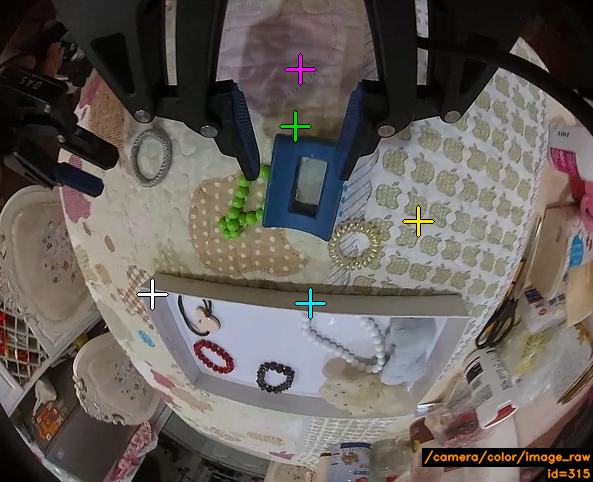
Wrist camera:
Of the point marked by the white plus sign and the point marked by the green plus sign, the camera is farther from the point marked by the white plus sign.
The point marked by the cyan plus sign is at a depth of 17.8 centimetres.
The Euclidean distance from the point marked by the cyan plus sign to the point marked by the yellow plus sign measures 10.8 centimetres.
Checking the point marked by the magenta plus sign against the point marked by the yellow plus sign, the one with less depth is the point marked by the magenta plus sign.
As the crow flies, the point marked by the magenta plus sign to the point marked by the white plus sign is 27.6 centimetres.
